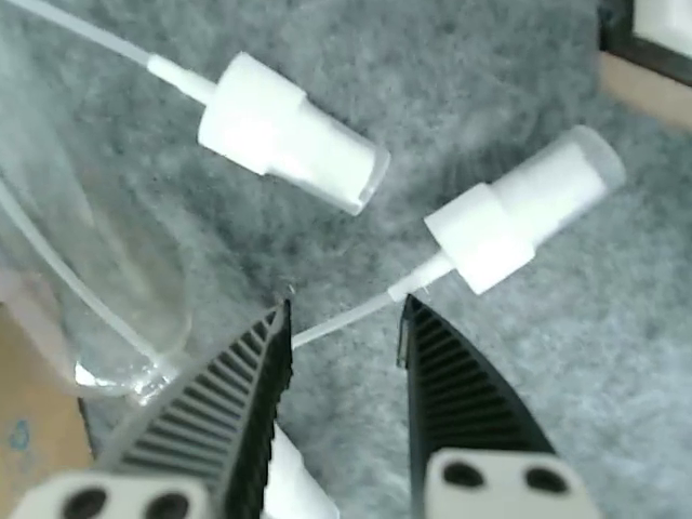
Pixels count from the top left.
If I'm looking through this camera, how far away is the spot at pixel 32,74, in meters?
0.134 meters
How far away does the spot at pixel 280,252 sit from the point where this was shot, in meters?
0.147 meters
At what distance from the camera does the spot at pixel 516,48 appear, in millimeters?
119 millimeters
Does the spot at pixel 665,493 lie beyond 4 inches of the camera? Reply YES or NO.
YES
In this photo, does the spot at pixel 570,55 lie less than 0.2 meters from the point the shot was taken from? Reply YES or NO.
YES
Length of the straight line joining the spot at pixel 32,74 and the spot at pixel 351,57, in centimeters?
8.8 centimeters
